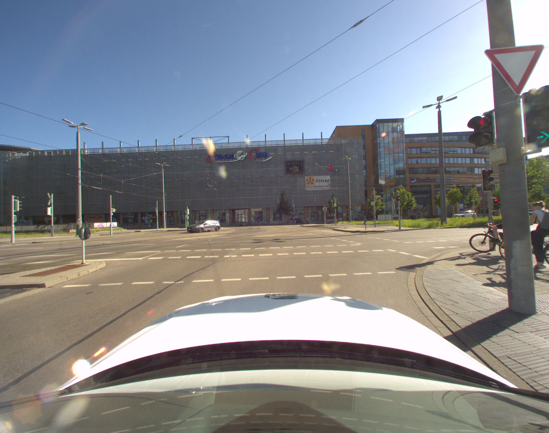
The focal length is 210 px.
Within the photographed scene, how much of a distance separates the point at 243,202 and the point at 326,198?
2344 cm

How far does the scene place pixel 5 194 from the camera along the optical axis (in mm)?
60094

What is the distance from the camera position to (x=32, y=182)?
196 ft

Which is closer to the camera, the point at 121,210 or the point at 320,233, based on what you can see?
the point at 320,233

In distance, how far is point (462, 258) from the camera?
678cm

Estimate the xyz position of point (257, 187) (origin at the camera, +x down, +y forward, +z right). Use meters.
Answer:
(-7.69, 57.93, -5.89)

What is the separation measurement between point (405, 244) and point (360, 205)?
53.6 metres

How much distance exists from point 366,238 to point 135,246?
13573 millimetres

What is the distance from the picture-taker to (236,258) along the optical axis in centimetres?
756

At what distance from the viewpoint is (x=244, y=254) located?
324 inches

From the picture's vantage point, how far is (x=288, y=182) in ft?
190

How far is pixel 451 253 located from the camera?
763 centimetres

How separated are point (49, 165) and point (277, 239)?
277ft

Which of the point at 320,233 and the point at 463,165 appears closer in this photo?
the point at 320,233

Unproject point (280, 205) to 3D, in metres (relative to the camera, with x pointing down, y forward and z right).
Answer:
(-2.38, 49.20, 0.40)

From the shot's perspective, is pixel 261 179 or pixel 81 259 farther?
pixel 261 179

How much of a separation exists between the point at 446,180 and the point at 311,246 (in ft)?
243

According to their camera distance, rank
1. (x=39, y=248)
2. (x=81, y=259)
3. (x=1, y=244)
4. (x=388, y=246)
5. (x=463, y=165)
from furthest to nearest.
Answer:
(x=463, y=165), (x=1, y=244), (x=39, y=248), (x=388, y=246), (x=81, y=259)

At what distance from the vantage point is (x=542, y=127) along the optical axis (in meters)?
2.83

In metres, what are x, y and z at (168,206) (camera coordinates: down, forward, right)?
(-2.36, 59.06, -31.62)

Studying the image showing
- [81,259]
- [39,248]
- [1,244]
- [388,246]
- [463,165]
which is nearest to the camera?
[81,259]

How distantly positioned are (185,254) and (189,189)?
54963mm

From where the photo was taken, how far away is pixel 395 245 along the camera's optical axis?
32.4ft
